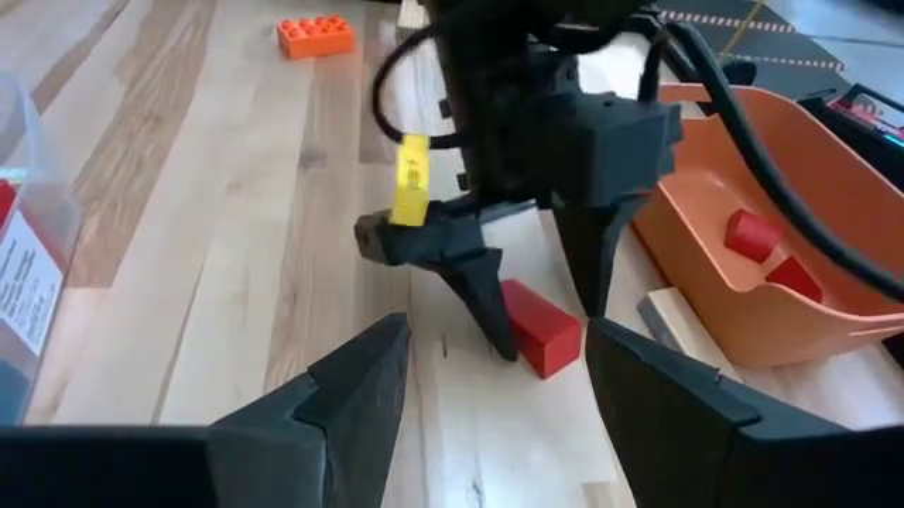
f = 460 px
| fingertips to the red block (millimetres) | 147 |
